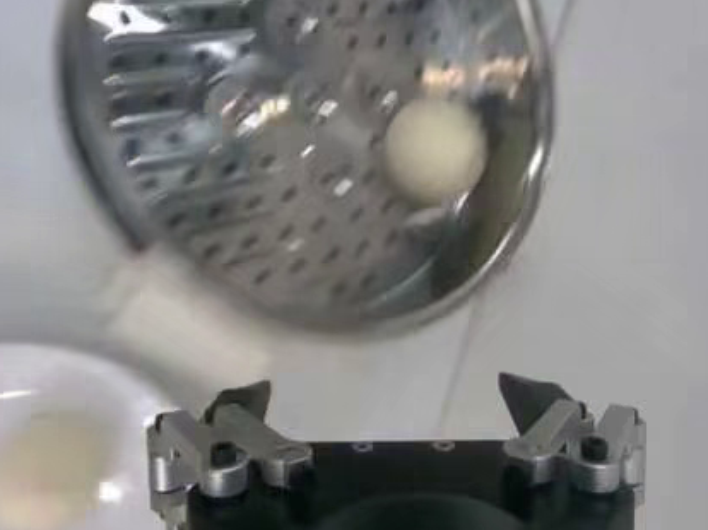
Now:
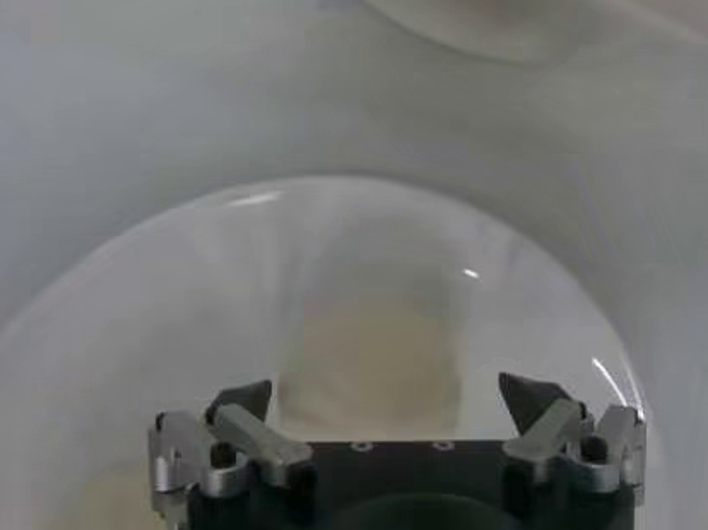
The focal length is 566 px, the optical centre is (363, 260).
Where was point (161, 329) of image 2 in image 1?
out of view
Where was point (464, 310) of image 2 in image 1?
[124, 435]
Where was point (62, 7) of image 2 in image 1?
out of view
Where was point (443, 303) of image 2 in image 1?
[112, 428]
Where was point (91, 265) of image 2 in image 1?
out of view
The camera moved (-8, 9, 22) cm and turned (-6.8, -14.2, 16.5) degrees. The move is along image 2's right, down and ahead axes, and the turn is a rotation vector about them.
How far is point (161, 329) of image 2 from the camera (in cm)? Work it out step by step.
In image 1: out of view, so can't triangulate
Depth by eye ~ 22.0 cm
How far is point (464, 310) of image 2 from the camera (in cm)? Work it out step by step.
In image 1: (124, 435)
Lens distortion: small
Corrected for the turn = (124, 435) rotated by (6.8, 14.2, -16.5) degrees = (324, 392)
Disparity in x = 324 - 464 = -140 px
Pixels from centre = 324 - 363 = -39 px
Depth = (focal length * move right - pixels from centre * move ahead) / disparity = (566 * (-8) - (-39) * 22) / (-140) = (-4528 - (-858)) / (-140) = -3670 / (-140) = 26.2 cm
